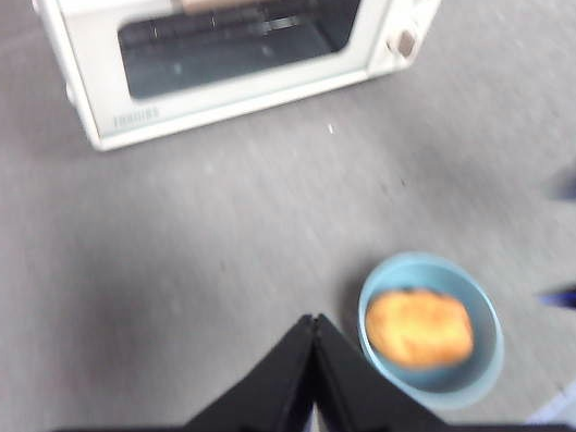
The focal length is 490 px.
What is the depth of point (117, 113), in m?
0.433
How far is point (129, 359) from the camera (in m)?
0.403
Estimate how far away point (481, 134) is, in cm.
58.7
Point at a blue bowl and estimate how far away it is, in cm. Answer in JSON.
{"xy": [458, 385], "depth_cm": 40.6}
